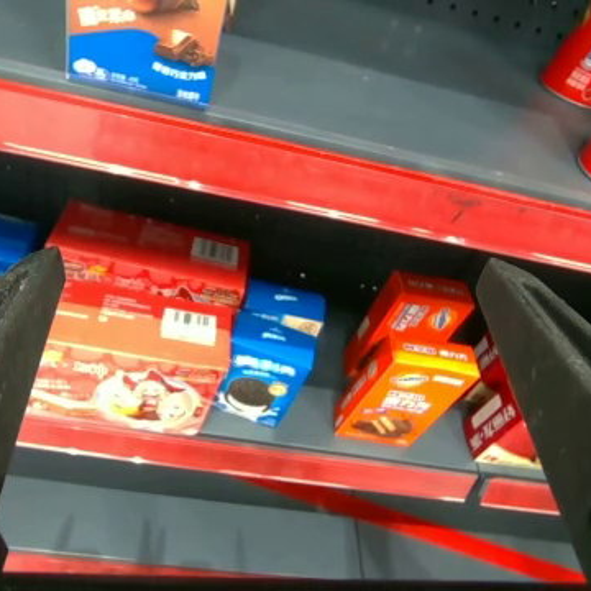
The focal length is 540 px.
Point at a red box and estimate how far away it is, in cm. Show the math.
Pixel: (127, 251)
Edges: (52, 235), (245, 280)
Apparent span = √((245 - 52)² + (280 - 235)²) = 198 px
Actual span ≈ 23.2 cm
Distance from the camera = focal length × actual span / apparent span = 540 × 23.2 / 198 = 63.3 cm
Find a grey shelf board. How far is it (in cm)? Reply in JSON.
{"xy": [357, 79], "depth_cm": 42.0}
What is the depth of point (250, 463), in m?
0.69
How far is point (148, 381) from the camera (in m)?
0.59
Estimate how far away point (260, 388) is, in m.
0.67
